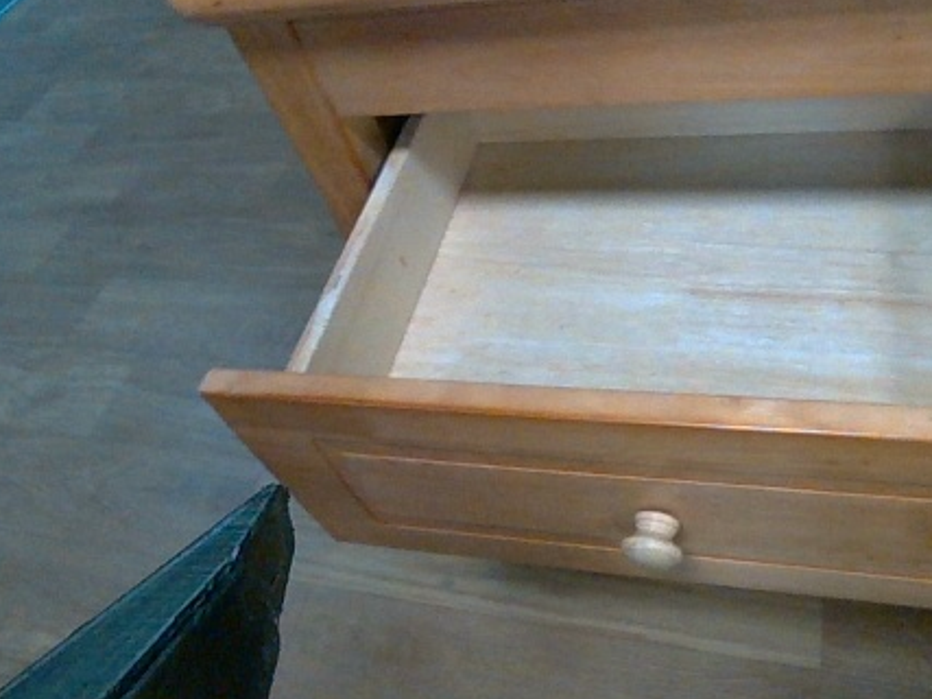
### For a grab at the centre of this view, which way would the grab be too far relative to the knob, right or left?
left

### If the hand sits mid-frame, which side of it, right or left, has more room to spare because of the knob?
left

